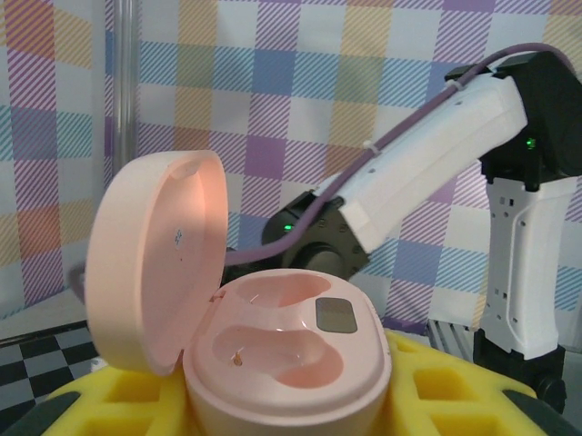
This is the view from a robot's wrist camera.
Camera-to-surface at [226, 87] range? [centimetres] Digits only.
76.7
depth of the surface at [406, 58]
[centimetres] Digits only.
68.0
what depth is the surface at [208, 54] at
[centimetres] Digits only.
76.2
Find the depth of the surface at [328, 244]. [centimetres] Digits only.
26.1
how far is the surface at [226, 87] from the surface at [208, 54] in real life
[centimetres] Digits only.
7.9
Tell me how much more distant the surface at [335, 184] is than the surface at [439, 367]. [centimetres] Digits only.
22.0
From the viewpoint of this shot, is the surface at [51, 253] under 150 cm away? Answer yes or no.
Yes
